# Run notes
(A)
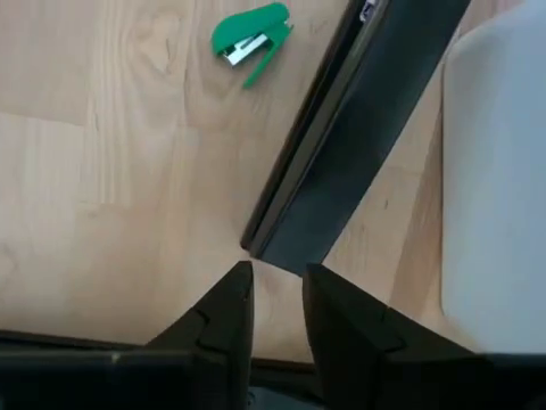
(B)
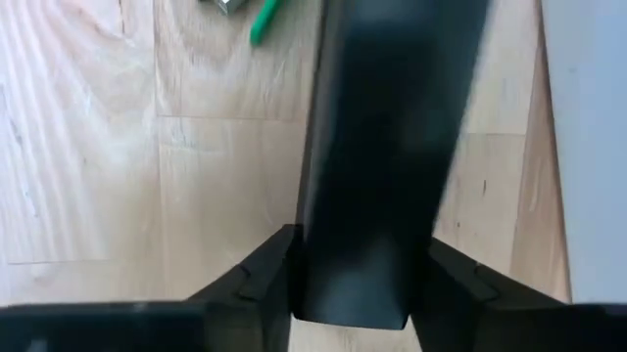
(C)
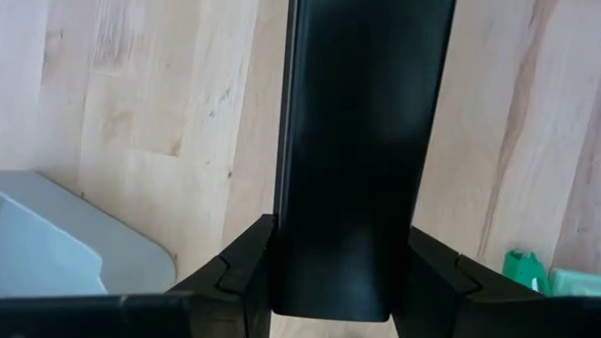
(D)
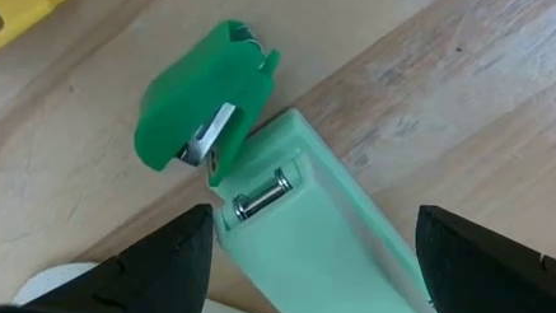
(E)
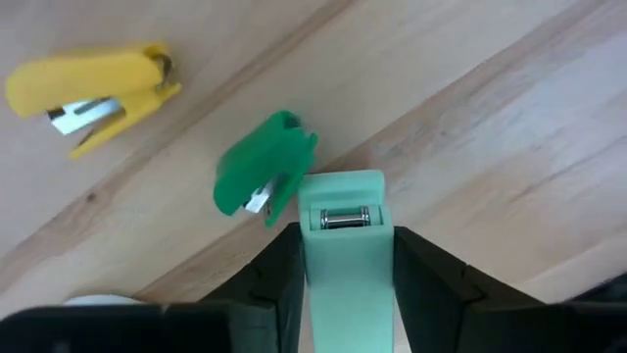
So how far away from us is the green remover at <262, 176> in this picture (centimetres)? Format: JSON {"result_cm": 10.3}
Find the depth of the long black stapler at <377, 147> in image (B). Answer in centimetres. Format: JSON {"result_cm": 7.4}
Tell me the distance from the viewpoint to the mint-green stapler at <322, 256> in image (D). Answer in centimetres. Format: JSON {"result_cm": 9.5}
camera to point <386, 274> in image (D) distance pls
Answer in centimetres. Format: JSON {"result_cm": 10.0}
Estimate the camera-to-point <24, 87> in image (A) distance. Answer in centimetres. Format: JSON {"result_cm": 17.2}
